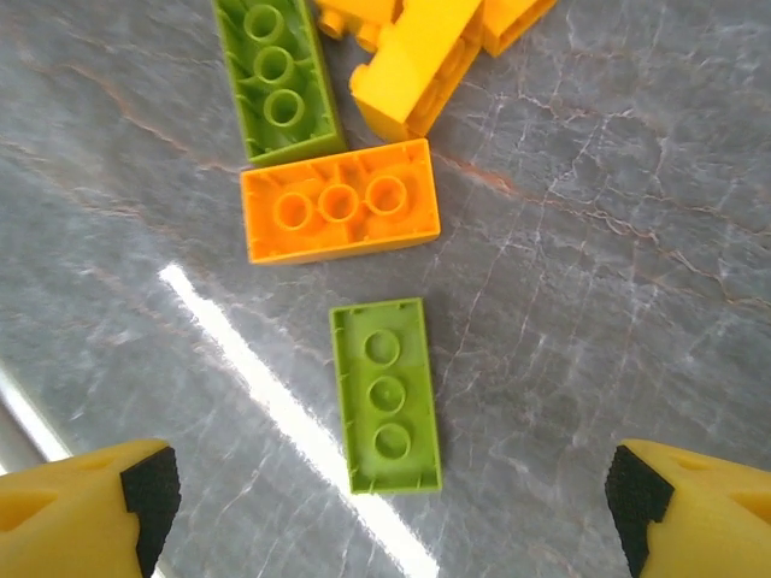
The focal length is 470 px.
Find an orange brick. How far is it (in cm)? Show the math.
Location: (337, 217)
Endpoints: (246, 220), (435, 188)
Span in pixels = √((435 - 246)² + (220 - 188)²) = 192 px
Physical span ≈ 6.4 cm
Depth = focal length · physical span / span in pixels = 470 · 6.4 / 192 = 15.7 cm
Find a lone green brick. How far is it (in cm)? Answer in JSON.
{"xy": [386, 395], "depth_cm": 16.2}
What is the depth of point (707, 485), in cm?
7.0
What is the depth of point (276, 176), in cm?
16.0
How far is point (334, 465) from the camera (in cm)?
17.3
